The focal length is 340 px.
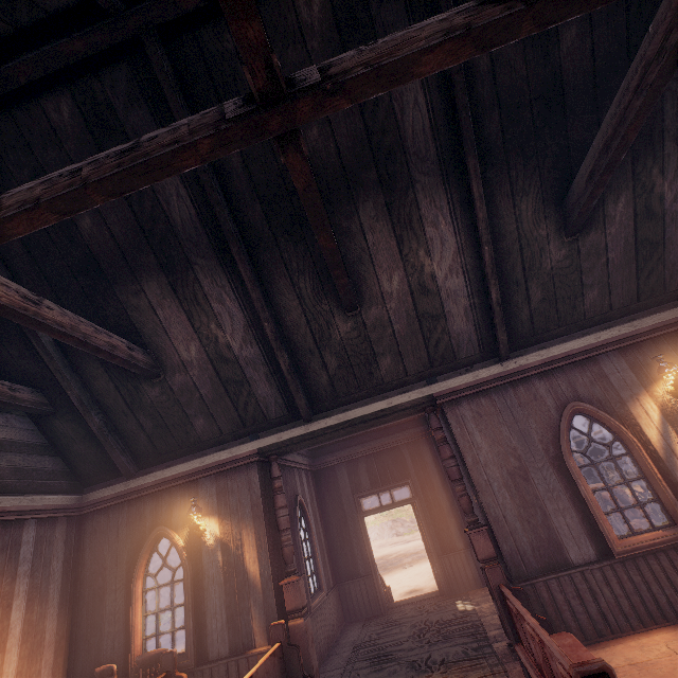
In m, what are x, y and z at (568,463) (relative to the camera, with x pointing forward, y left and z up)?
(5.57, -3.77, -2.05)

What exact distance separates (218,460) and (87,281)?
4.10 metres

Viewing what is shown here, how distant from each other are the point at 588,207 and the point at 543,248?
0.88 meters

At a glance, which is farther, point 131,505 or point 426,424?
point 426,424

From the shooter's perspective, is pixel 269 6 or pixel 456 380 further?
pixel 456 380

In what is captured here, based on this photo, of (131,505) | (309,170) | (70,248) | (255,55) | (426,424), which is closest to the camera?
(255,55)

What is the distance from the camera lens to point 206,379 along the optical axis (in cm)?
665

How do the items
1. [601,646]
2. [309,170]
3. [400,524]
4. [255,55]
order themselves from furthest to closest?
[400,524] > [601,646] > [309,170] > [255,55]

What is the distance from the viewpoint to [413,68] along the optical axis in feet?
9.37

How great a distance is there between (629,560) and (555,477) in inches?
52.8

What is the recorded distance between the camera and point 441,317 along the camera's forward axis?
250 inches

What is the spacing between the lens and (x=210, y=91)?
5059 mm

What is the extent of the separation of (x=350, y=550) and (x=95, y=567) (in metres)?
5.88

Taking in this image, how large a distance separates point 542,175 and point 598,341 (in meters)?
3.15

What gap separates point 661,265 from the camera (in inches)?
242

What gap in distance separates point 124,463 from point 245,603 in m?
3.63

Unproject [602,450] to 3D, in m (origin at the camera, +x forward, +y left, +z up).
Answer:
(30.72, -23.86, -10.13)

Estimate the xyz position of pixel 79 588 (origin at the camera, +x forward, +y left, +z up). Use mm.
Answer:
(6531, 4990, -4807)

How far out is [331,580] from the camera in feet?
28.8

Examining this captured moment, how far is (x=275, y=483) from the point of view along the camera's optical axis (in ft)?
21.6

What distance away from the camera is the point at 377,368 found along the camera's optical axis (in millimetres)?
6672

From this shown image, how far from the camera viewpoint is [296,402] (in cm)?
661
